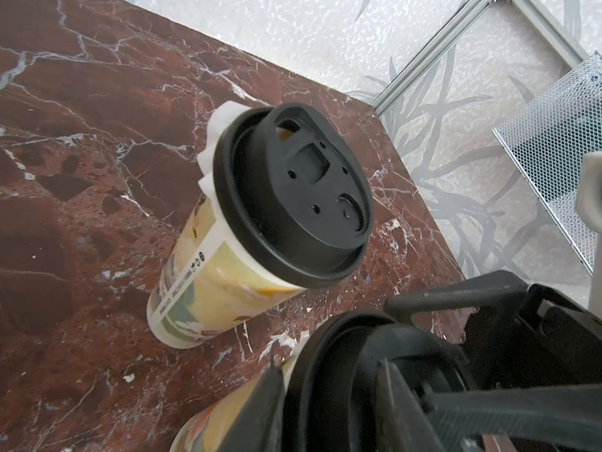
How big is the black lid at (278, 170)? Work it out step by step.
True size ≈ 8.4 cm
Edges: (241, 115), (347, 274)
Size in the image = sqrt((347 - 241)^2 + (274 - 115)^2) = 191 px
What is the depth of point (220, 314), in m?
0.168
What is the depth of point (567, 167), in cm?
50.2
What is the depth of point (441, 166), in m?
0.751
